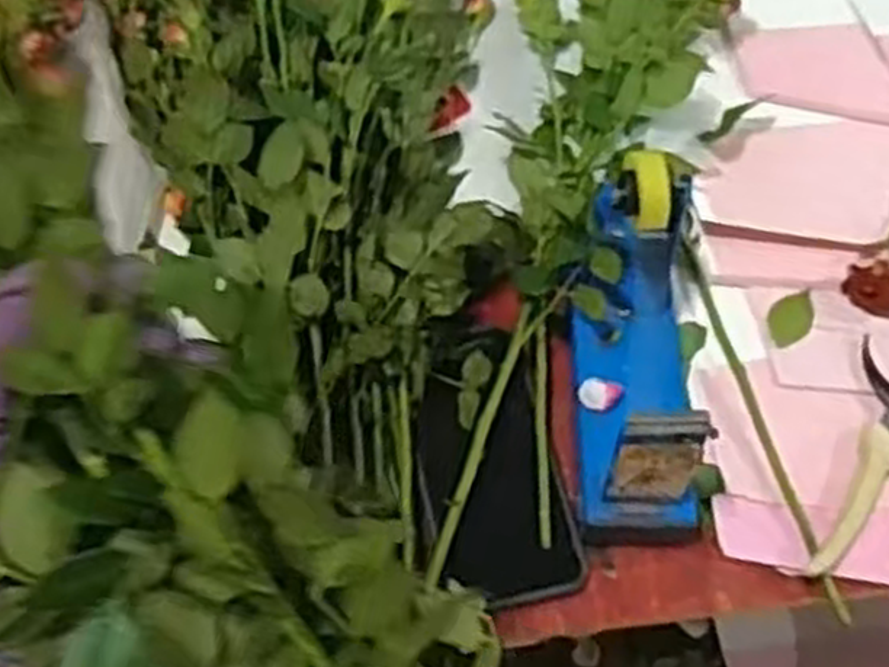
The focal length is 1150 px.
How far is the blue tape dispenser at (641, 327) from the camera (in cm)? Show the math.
Edge pixels: (634, 150), (651, 541)
Physical span ≈ 21.1 cm
Span in pixels = √((651 - 634)² + (541 - 150)²) = 391 px
Distance = focal length × physical span / span in pixels = 1150 × 21.1 / 391 = 62.1 cm
